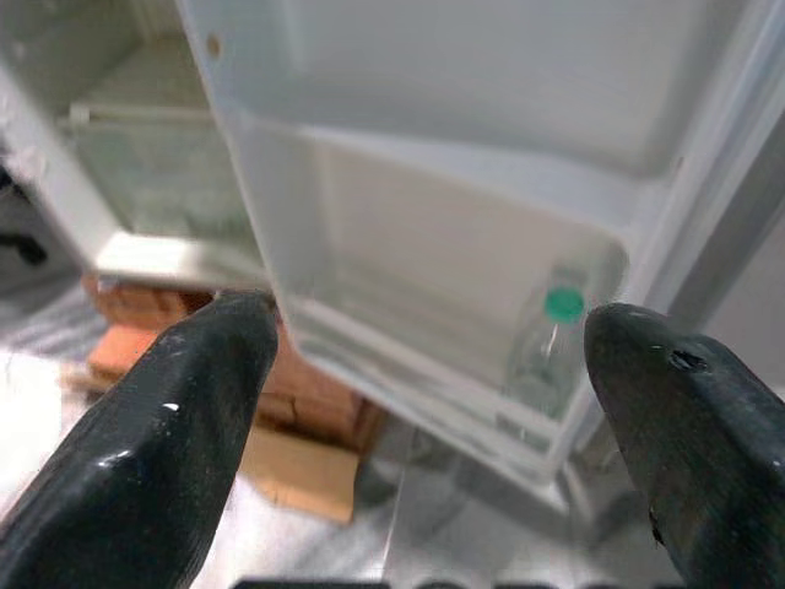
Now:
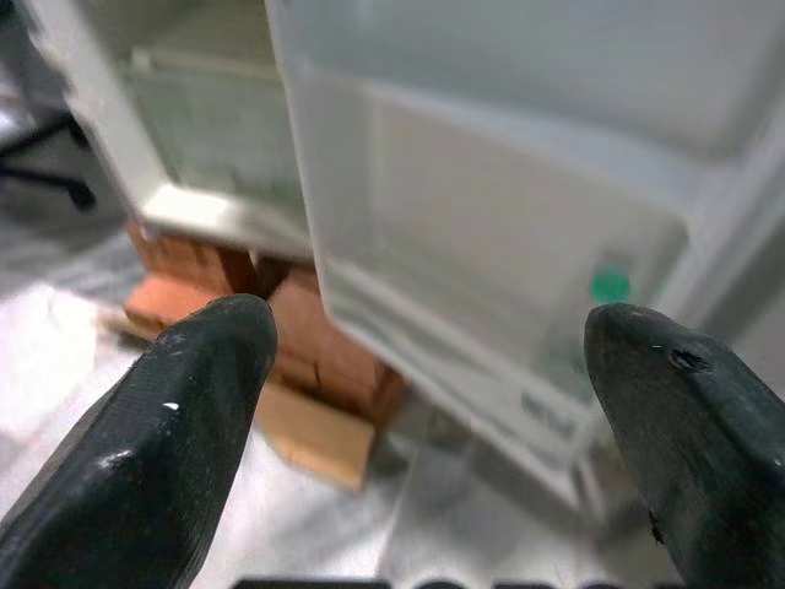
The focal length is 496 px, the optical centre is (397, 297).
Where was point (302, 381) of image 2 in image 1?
[280, 418]
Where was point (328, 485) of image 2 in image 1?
[317, 521]
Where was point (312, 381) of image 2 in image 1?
[290, 417]
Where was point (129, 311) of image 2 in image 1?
[94, 366]
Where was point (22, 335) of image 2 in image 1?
out of view
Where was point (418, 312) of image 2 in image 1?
[385, 342]
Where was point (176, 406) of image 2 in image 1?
on the gripper
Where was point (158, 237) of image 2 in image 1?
[116, 287]
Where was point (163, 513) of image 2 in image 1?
on the gripper
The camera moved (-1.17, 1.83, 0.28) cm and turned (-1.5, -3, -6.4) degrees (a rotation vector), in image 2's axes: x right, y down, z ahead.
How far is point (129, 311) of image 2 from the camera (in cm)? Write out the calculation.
In image 1: (94, 366)
Lens distortion: small
With the camera's turn undone = (94, 366) rotated by (1.5, 3, 6.4) degrees = (124, 319)
Shift in y = 319 − 311 = 8 px, too small to triangulate
Estimated depth ≈ 96.2 cm
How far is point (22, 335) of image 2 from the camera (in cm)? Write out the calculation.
In image 1: out of view, so can't triangulate
Estimated depth ≈ 100.3 cm
